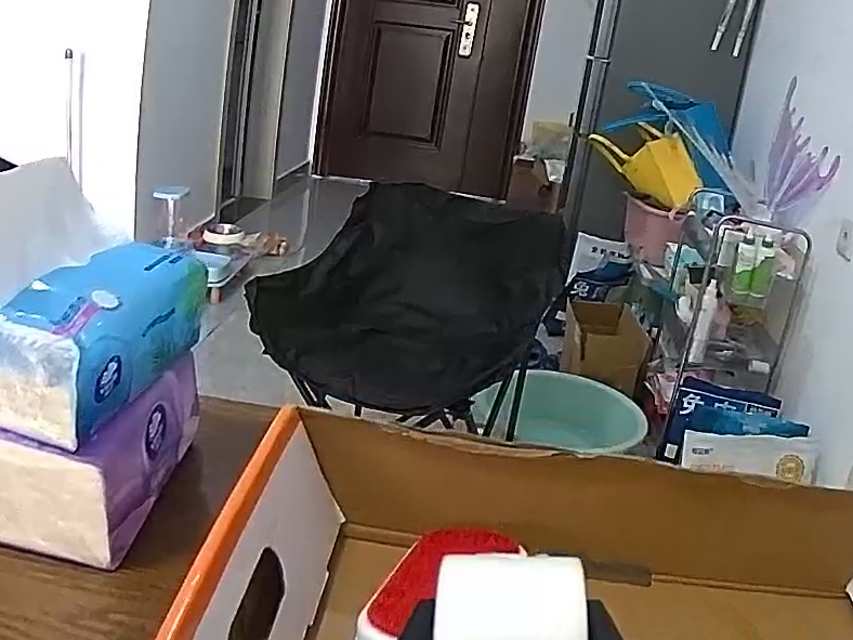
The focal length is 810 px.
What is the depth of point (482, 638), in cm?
11.9
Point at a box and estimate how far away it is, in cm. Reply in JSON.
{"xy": [603, 336], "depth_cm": 215.1}
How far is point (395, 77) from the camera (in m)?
4.25
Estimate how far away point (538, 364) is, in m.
2.51
